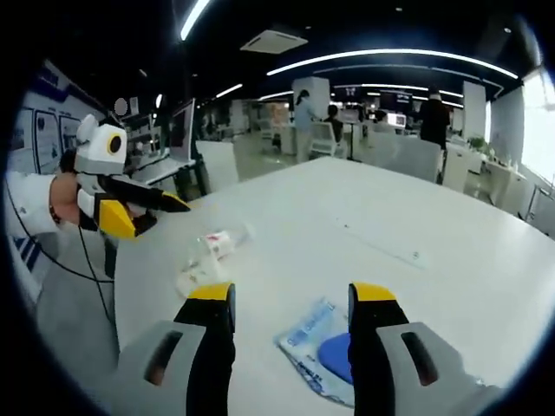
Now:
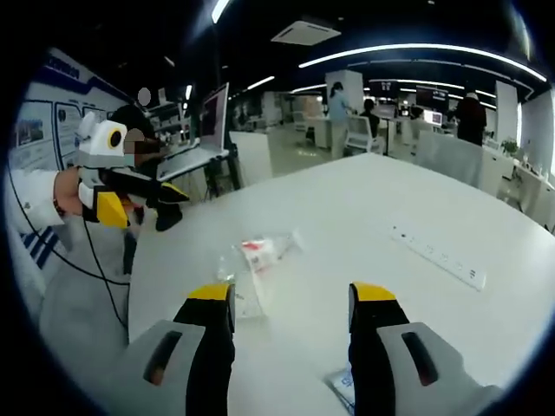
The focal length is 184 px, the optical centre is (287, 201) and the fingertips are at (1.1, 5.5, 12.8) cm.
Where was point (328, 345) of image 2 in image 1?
[282, 318]
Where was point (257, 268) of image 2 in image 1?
[222, 262]
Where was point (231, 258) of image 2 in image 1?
[200, 258]
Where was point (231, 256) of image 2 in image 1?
[200, 256]
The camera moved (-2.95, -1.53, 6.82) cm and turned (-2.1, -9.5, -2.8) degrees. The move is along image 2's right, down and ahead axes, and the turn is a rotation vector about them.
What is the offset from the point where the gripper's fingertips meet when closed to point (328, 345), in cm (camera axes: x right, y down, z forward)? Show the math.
Same point in image 1: (282, 318)
Lens distortion: too large to triangulate
Depth by eye ≈ 18.5 cm
Right of the camera ≈ 5.4 cm
Down from the camera ≈ 19.2 cm
Offset = (right, down, depth) − fingertips = (5.4, 19.2, 18.5) − (1.1, 5.5, 12.8) = (4.3, 13.7, 5.7) cm
Is that point where the fingertips would close? no
